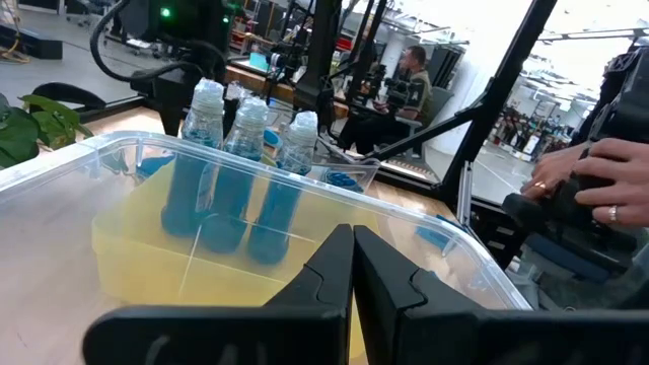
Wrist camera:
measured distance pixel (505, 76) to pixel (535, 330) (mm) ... 810
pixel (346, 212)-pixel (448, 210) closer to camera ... pixel (346, 212)
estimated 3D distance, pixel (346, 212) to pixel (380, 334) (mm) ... 170
